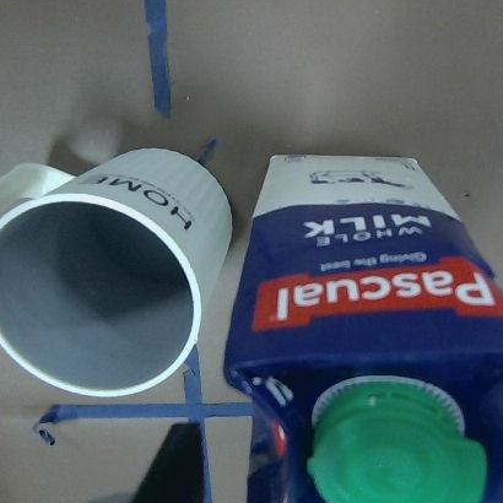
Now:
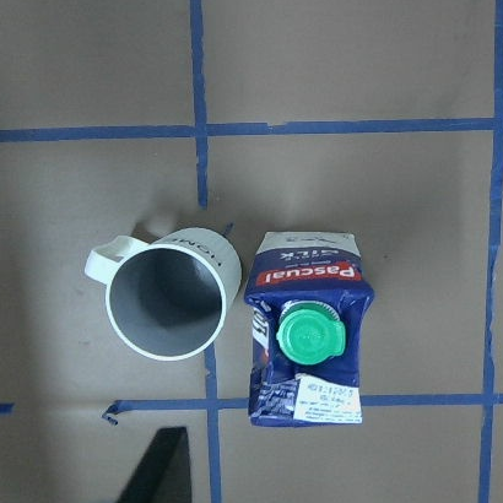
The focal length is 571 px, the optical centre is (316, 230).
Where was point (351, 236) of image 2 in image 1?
[414, 163]
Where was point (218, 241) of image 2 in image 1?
[190, 175]
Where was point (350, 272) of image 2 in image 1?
[481, 292]
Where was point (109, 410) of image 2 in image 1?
[44, 419]
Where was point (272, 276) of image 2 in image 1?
[294, 299]
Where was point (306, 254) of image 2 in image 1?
[361, 228]
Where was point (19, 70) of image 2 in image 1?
out of view
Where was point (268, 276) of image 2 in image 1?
[281, 298]
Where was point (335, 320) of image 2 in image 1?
[456, 434]
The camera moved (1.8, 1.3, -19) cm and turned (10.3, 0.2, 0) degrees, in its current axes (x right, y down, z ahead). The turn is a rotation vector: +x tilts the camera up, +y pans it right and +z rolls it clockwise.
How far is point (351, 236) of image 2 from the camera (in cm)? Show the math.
Match in image 1: (414, 163)
Lens distortion: small
Without the rotation = (414, 163) rotated by (-10.3, -0.2, 0) degrees = (411, 266)
Disparity in x = 411 - 351 = 60 px
Pixels from centre = 411 - 316 = 95 px
Depth = (focal length * move right - pixels from centre * move ahead) / disparity = (571 * 1.8 - 95 * (-19)) / 60 = (1027.8 - (-1805)) / 60 = 2832.8 / 60 = 47.2 cm
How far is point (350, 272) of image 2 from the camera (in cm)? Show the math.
Match in image 1: (481, 292)
Lens distortion: small
Without the rotation = (481, 292) rotated by (-10.3, -0.2, 0) degrees = (485, 399)
Disparity in x = 485 - 350 = 135 px
Pixels from centre = 485 - 316 = 169 px
Depth = (focal length * move right - pixels from centre * move ahead) / disparity = (571 * 1.8 - 169 * (-19)) / 135 = (1027.8 - (-3211)) / 135 = 4238.8 / 135 = 31.4 cm
